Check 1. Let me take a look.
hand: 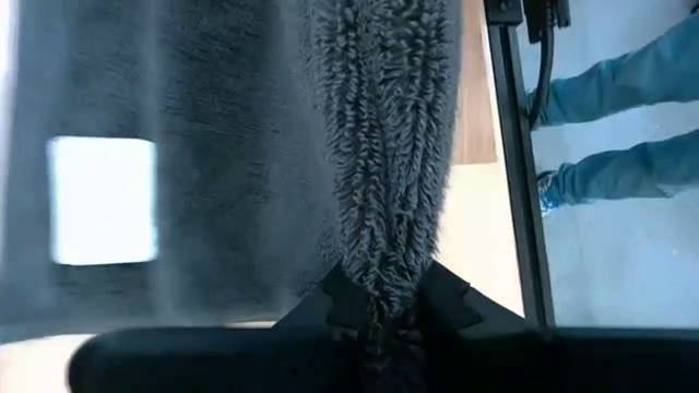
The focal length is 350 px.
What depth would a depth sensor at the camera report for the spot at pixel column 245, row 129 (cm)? 15.7cm.
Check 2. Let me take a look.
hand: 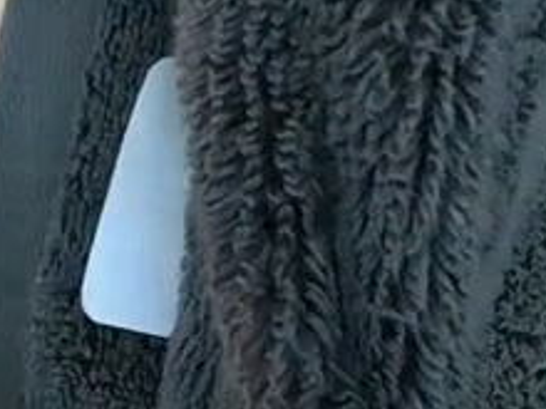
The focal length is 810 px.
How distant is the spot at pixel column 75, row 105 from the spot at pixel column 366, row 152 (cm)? 9.7cm.
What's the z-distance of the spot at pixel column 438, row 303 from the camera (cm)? 8.6cm.
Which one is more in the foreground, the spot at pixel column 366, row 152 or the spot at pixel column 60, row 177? The spot at pixel column 366, row 152.
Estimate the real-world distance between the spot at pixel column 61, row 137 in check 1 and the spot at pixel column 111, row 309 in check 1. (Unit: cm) 8.0cm.
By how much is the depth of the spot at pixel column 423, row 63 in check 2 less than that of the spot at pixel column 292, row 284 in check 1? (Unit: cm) 6.6cm.
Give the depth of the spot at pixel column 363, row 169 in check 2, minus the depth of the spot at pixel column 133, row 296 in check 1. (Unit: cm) -6.7cm.
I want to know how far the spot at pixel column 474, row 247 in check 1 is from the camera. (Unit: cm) 21.2cm.
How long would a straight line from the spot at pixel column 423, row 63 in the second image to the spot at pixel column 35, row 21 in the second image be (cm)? 10.6cm.
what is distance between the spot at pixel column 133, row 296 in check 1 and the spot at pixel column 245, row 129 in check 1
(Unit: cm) 8.9cm.
